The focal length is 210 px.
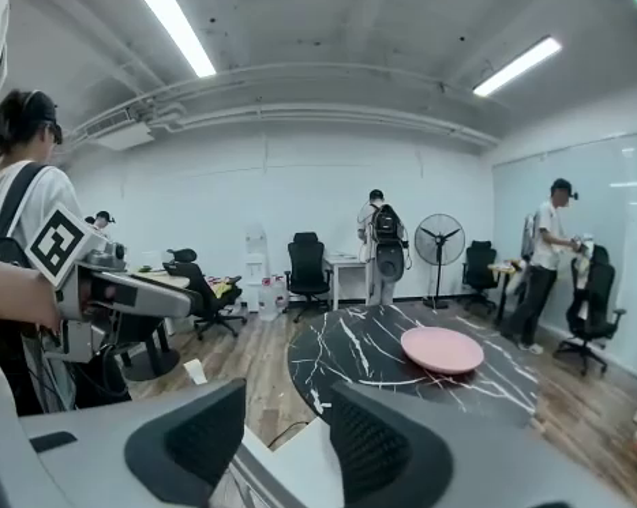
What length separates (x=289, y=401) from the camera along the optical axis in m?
1.140

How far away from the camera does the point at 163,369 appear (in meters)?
1.260

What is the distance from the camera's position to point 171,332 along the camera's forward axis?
1929mm

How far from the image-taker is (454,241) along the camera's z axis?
9.651 feet

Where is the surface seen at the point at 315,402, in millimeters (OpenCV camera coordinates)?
(3, 317, 378)

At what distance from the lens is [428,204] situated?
316.1 centimetres

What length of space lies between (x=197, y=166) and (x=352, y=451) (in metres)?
3.549

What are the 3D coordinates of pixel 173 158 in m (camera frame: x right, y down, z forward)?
(-2.197, -1.590, 2.698)

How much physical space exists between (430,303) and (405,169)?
2082 mm

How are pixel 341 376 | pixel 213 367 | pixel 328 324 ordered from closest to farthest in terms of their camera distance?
1. pixel 341 376
2. pixel 328 324
3. pixel 213 367

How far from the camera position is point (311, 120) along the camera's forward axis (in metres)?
2.693

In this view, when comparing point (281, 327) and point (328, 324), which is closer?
point (328, 324)

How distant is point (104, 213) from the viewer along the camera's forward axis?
6.173ft

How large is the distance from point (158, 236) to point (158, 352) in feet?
6.605

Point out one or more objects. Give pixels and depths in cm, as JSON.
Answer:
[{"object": "chair", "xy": [308, 263], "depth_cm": 280.7}]

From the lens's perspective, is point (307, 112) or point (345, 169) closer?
point (307, 112)

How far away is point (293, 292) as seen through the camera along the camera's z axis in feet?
8.465
